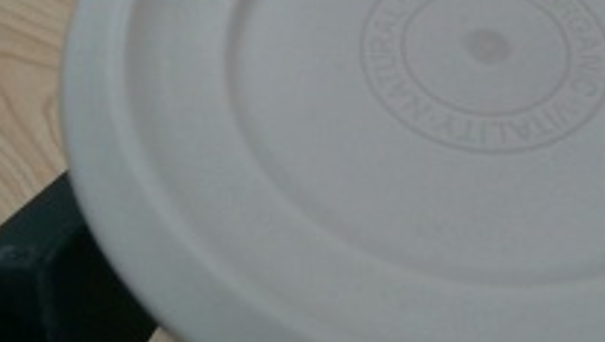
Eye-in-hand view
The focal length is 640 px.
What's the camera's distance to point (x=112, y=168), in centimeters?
Its depth is about 6.9 centimeters.
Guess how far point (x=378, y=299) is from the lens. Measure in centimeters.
Approximately 6.4 centimeters.
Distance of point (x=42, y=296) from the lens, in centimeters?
The camera is 7.4 centimeters from point (x=42, y=296).
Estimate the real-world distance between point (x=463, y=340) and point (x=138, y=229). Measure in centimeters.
Roughly 3.3 centimeters.
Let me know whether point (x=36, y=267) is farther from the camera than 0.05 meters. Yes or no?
Yes.
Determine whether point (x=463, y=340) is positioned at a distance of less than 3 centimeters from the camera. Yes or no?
No.
